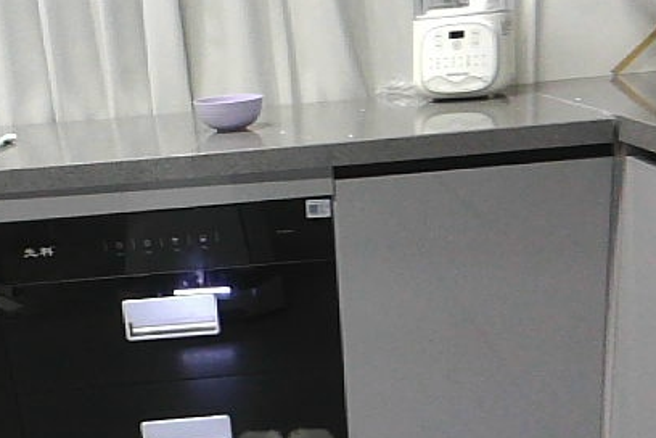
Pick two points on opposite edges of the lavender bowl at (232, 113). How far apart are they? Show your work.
Real size ≈ 12.3 cm
Endpoints: (196, 117), (261, 110)
Apparent size = √((261 - 196)² + (117 - 110)²) = 65 px
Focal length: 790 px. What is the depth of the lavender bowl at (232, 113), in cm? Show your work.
Depth = focal length × real size / apparent size = 790 × 12.3 / 65 = 149.5 cm
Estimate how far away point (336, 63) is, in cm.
186.5
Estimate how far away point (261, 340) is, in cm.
140.8
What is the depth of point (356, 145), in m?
1.282
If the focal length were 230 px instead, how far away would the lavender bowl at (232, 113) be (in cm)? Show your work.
Depth = focal length × real size / apparent size = 230 × 12.3 / 65 = 43.5 cm
